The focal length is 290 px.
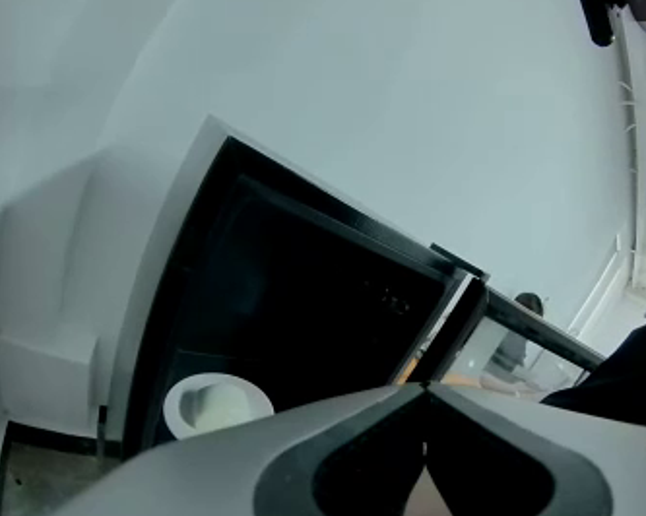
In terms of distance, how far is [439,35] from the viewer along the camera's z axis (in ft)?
2.198

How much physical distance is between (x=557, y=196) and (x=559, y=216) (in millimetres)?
189

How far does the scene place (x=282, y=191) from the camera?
25.0 centimetres

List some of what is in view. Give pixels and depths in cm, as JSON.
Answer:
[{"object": "plate", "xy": [212, 404], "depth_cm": 39.8}]

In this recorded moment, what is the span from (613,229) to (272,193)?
144.27 inches

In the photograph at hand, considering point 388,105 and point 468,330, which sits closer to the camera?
point 468,330

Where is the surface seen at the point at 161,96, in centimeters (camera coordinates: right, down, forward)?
(-34.0, -30.9, 54.4)

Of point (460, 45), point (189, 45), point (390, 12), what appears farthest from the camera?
point (460, 45)

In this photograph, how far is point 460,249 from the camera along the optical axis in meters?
1.146

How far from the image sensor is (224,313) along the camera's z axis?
0.647 meters

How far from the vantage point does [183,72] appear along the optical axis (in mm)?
541

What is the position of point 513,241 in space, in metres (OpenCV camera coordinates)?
(0.986, -0.077, 1.316)

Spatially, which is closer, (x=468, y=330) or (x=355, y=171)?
(x=468, y=330)

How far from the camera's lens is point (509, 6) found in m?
0.666

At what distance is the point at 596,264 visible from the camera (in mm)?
2298

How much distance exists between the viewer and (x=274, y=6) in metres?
0.526

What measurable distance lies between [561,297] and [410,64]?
2.651 meters

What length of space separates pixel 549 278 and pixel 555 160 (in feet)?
3.561
